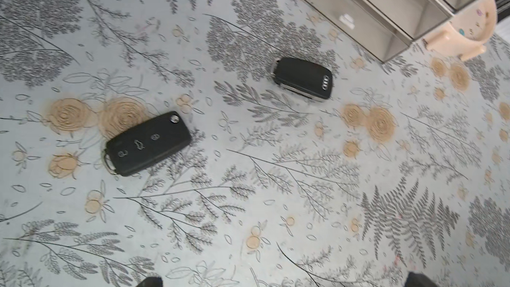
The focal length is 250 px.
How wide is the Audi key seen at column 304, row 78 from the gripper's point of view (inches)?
approx. 1.4 in

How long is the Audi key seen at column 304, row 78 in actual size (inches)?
approx. 2.7 in

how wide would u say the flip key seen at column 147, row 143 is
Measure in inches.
approx. 1.4 in

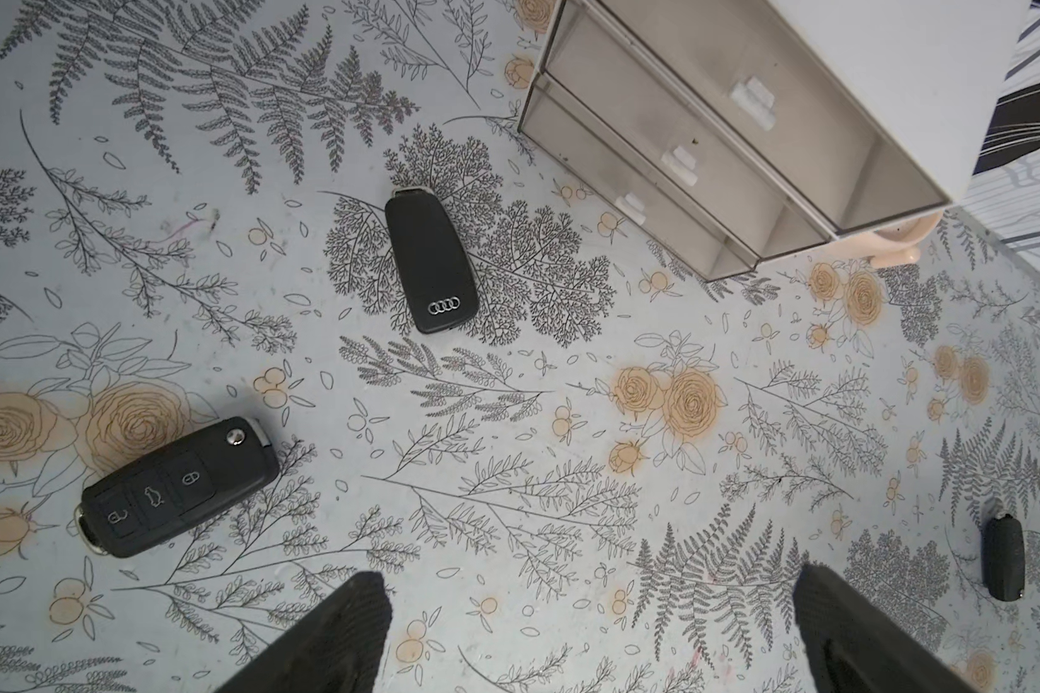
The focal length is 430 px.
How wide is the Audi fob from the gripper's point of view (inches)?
approx. 1.3 in

